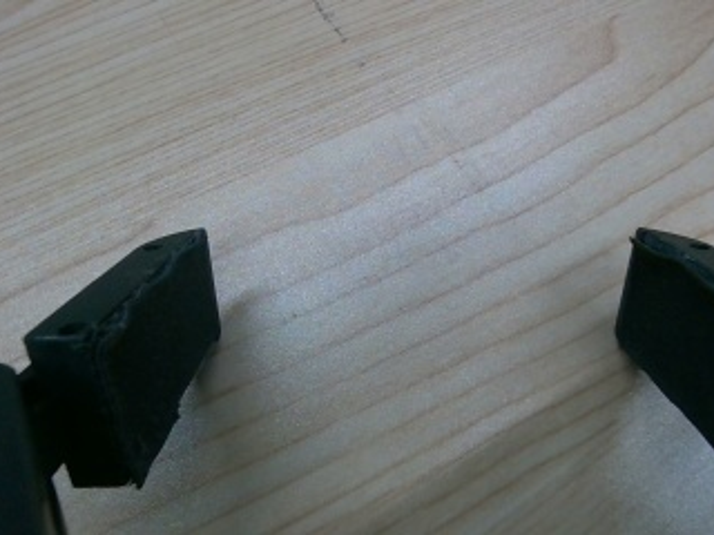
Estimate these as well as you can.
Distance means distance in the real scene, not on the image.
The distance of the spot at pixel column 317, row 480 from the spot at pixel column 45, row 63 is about 13.0 centimetres.
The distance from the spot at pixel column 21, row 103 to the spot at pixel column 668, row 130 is 16.7 centimetres.
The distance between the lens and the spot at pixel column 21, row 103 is 13.0 centimetres.
